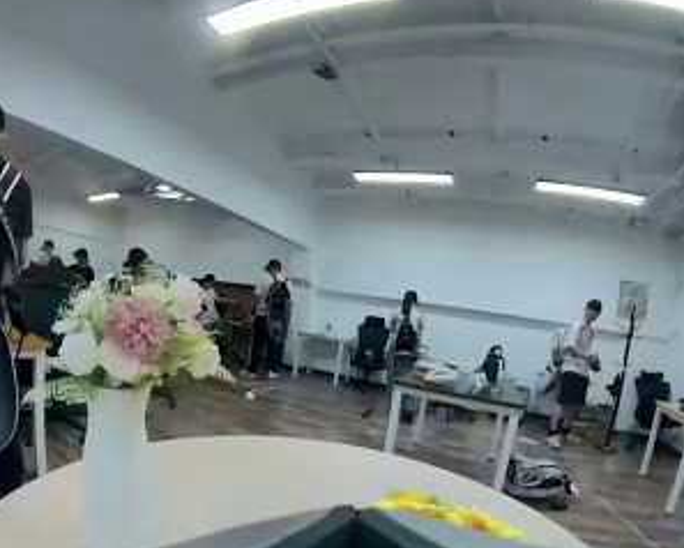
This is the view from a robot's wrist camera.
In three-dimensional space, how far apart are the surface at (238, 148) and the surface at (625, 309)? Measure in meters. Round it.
approximately 5.09 meters
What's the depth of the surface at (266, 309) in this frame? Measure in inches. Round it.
approximately 179 inches
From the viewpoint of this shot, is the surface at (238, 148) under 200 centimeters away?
nope
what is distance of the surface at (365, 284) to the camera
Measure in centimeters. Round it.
approximately 499 centimeters
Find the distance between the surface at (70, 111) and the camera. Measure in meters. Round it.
approximately 2.11 meters
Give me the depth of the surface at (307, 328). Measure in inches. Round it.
approximately 205 inches
